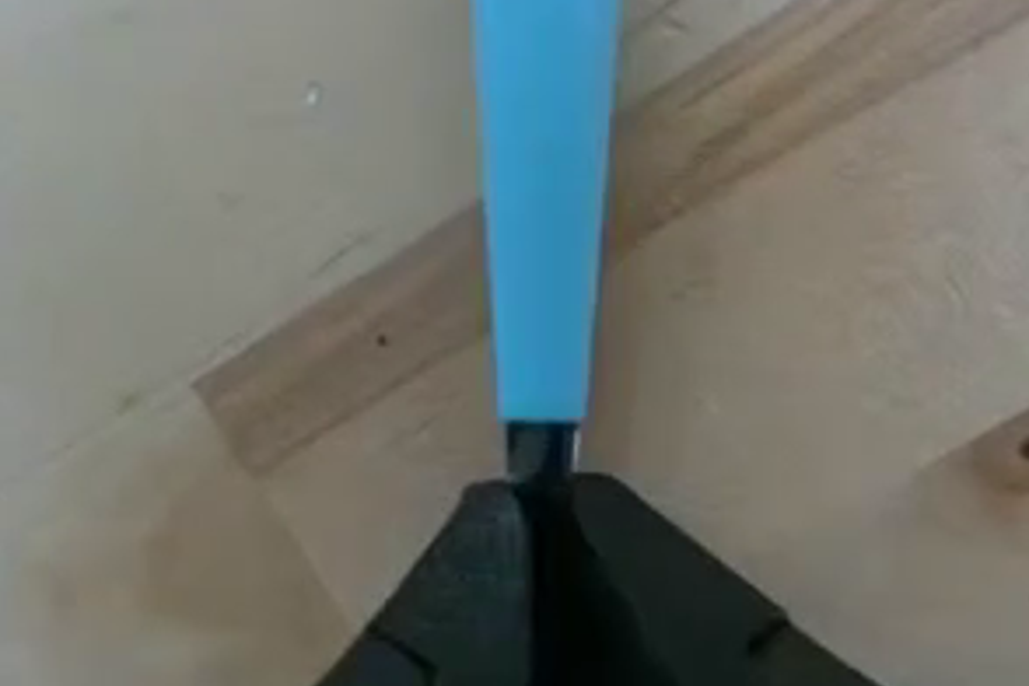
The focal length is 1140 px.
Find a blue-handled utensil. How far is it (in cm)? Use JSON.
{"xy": [544, 40], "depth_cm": 9.7}
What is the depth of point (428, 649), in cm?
7.1
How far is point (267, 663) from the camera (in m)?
0.12
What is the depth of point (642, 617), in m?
0.07
